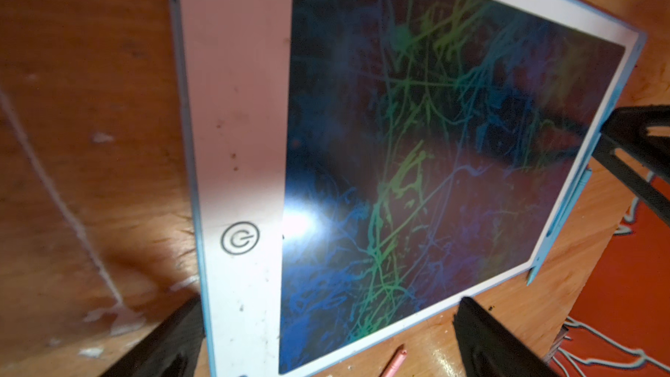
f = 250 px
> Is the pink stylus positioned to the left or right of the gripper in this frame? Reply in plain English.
Horizontally, the pink stylus is offset from the gripper to the right.
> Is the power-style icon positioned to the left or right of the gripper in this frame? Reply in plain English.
Horizontally, the power-style icon is offset from the gripper to the left.
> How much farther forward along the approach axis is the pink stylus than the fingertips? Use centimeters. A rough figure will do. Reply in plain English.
To be level with the pink stylus, the gripper must still advance 4 cm.
